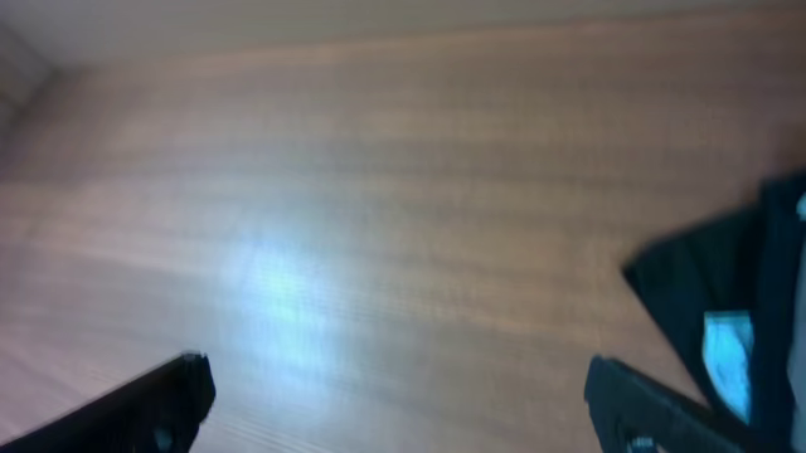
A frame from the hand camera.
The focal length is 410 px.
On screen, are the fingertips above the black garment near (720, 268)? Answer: No
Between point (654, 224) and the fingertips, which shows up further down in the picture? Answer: The fingertips
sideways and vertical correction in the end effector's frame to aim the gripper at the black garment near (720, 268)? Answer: Right 24.9 cm, down 9.0 cm
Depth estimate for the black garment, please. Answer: About 31.5 cm
